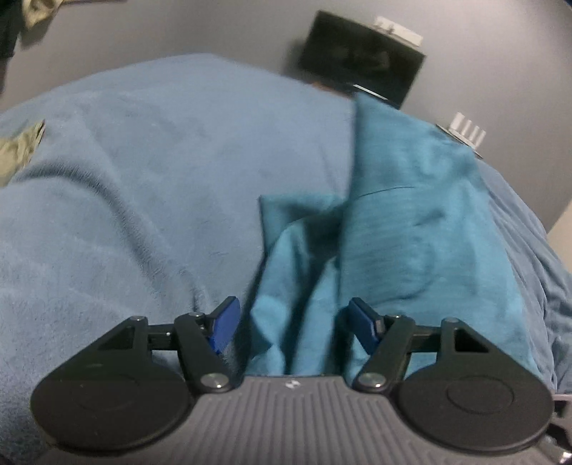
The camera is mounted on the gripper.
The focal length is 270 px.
Along the viewing direction, how far away is the point at column 241, row 19? Round it. 1.47 m
Given the point at column 415, row 46 and the point at column 149, row 171, return the one closer to the camera. the point at column 149, row 171
Which one is less deep in the scene, the point at column 213, row 286 or the point at column 253, row 238? the point at column 213, row 286
Tell me how far into the scene the point at column 323, row 67 sits, measured from the camera. Round it. 1.51 m
I'd like the distance from the camera to the point at column 135, row 333. Round it. 0.08 m
